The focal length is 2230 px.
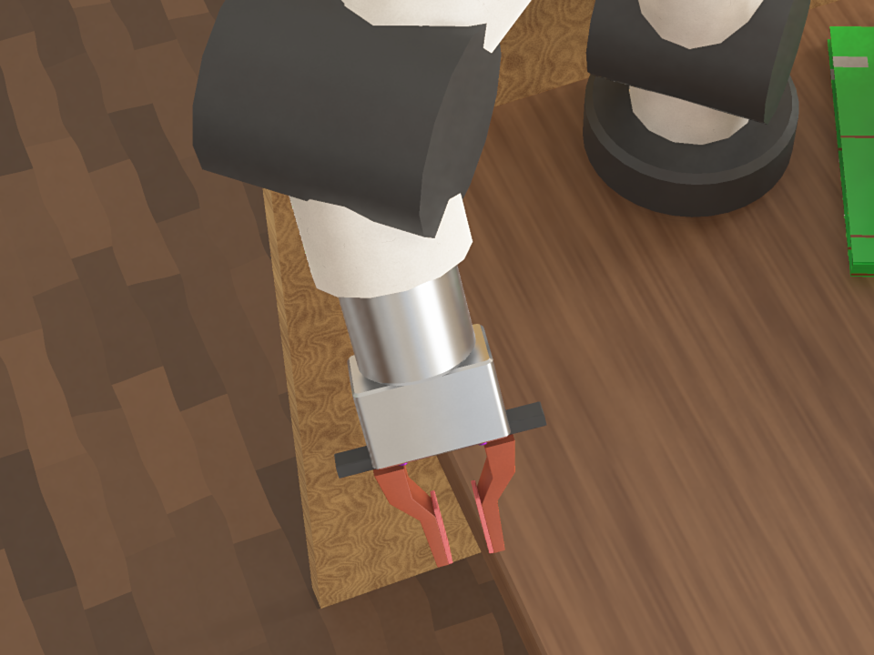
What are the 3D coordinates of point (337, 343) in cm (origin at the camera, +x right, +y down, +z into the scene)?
(-6.5, 1.0, 145.0)

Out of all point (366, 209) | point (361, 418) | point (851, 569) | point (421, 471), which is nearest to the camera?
point (366, 209)

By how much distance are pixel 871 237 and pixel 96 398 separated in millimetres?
858

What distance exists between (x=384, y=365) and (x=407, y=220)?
0.078 metres

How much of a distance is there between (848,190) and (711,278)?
8.9cm

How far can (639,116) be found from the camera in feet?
3.832

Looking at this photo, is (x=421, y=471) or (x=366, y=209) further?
(x=421, y=471)

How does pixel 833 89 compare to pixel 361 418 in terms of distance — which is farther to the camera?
pixel 833 89

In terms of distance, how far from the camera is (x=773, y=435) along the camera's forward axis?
1.096m

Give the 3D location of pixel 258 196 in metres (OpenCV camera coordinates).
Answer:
(-0.157, -0.116, 1.959)

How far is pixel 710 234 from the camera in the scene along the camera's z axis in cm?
116.9

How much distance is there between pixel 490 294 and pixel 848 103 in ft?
0.748

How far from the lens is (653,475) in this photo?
1.084 m

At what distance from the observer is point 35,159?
1.987 metres

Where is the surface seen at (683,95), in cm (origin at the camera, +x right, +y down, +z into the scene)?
(12.4, -11.6, 111.9)

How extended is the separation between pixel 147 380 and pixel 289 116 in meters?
1.042

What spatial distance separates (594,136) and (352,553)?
0.589m

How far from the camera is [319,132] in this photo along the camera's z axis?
2.714 feet

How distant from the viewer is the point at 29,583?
1.738 metres

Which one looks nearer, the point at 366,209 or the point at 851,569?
the point at 366,209

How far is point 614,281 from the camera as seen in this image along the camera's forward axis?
115.2 centimetres

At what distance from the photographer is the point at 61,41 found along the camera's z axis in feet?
6.788

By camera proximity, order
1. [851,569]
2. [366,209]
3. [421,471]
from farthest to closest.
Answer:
[421,471] → [851,569] → [366,209]
